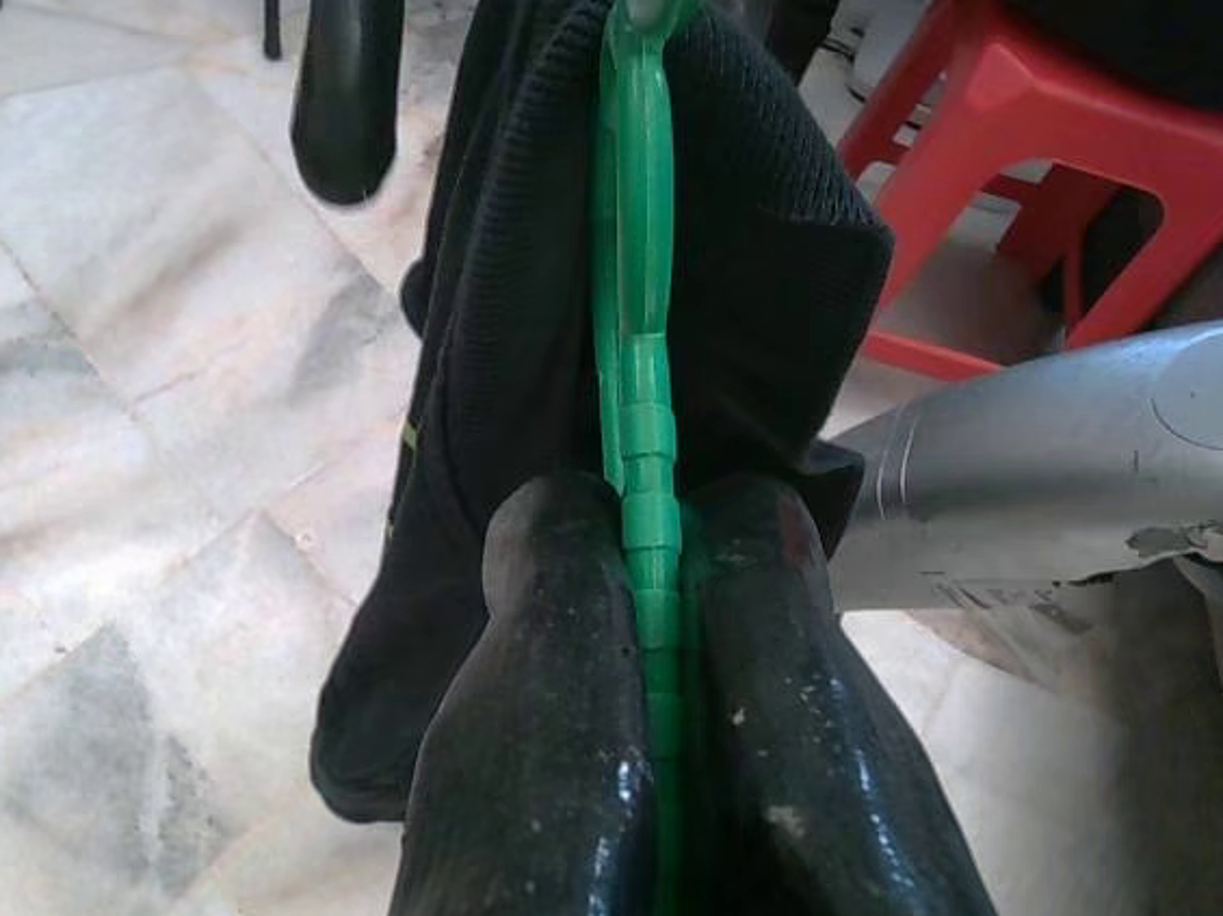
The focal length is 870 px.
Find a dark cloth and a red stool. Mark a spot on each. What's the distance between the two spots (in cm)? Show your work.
Dark cloth: pixel (780, 258), depth ≈ 10.1 cm
Red stool: pixel (1016, 105), depth ≈ 71.7 cm
Offset across the image ≈ 46.0 cm
Depth offset = 71.7 − 10.1 = 61.6 cm
Total distance = √(offset across the image² + depth offset²) = √(46.0² + 61.6²) = 76.9 cm
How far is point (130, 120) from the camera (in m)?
1.081
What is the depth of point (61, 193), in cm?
102.2
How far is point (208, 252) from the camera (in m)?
1.017
